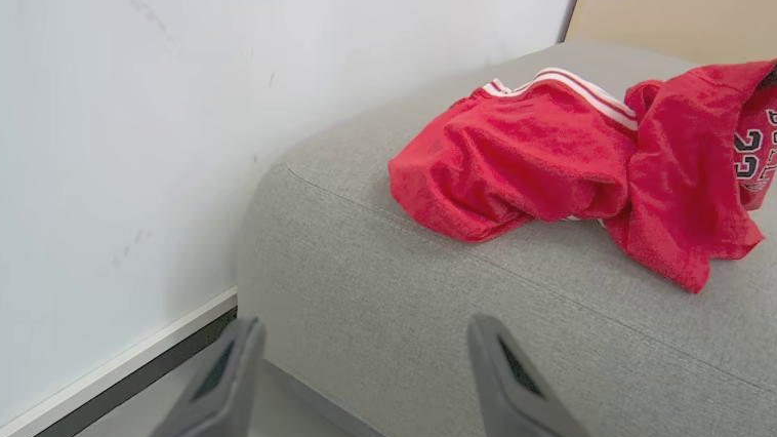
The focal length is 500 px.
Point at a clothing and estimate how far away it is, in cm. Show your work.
Location: (541, 152)
Endpoints: (390, 188), (773, 175)
Size in the image = √((773 − 390)² + (188 − 175)²) = 383 px
Actual size ≈ 28.7 cm
Depth = focal length × actual size ÷ size in the image = 500 × 28.7 ÷ 383 = 37.5 cm
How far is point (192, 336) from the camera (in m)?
0.69
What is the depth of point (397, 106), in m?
0.58
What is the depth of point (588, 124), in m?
0.37
